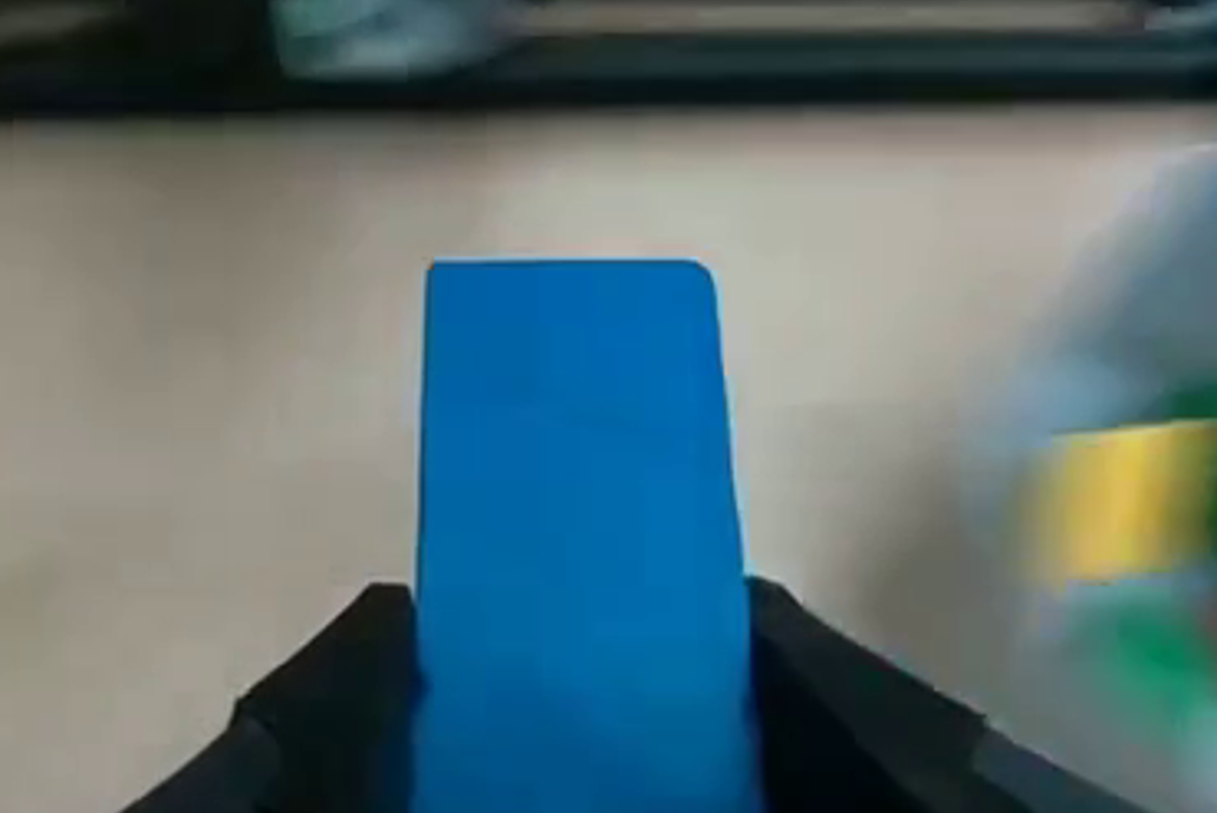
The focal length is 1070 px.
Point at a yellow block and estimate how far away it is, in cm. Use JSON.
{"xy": [1126, 488], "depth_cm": 27.3}
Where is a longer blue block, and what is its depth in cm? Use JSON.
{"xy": [587, 719], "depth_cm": 8.9}
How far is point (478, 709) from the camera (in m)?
0.089
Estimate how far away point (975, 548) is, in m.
0.275
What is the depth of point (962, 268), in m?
0.321
